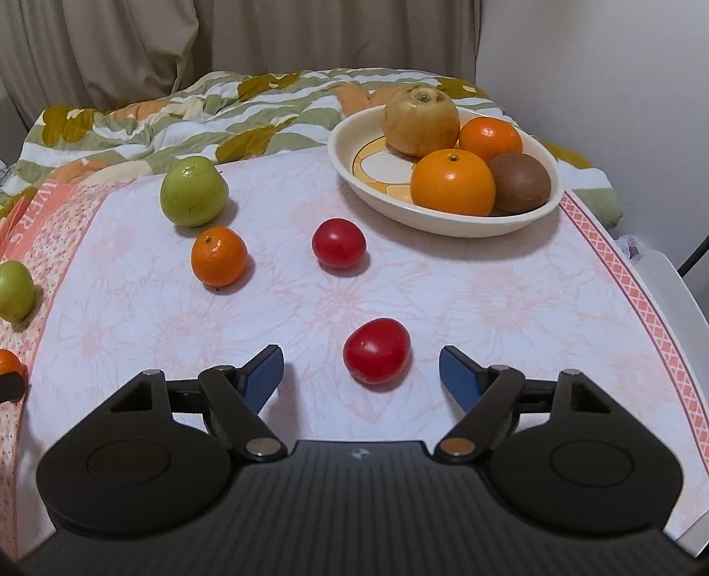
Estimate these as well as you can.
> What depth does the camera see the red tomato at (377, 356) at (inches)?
I'd say 5.8 inches.
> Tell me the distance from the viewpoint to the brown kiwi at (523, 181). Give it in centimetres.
Depth: 20.5 centimetres.
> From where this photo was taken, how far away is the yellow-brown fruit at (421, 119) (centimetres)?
25.3 centimetres from the camera.
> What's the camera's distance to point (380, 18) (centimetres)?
Its depth is about 105.0 centimetres.
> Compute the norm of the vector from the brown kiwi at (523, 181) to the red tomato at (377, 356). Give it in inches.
I get 6.2 inches.
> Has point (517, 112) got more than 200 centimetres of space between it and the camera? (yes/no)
No
